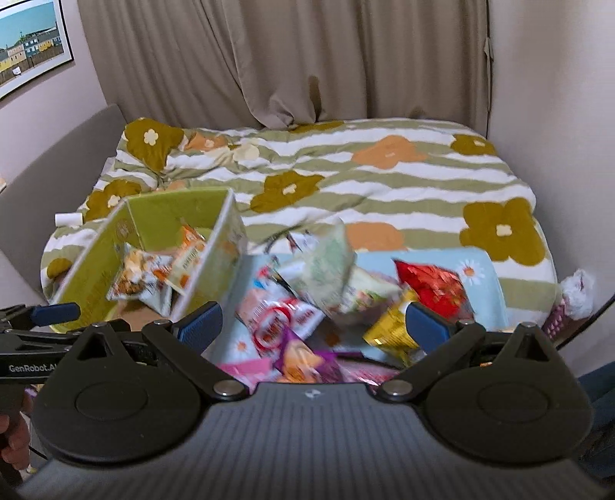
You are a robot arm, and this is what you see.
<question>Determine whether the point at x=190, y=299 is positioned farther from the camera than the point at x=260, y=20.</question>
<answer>No.</answer>
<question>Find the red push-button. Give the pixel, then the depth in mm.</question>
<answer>I don't see the red push-button anywhere in the frame.</answer>
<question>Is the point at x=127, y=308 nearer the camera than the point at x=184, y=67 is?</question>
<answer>Yes.</answer>
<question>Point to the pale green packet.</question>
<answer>x=327, y=265</answer>
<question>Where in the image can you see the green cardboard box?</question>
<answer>x=96, y=254</answer>
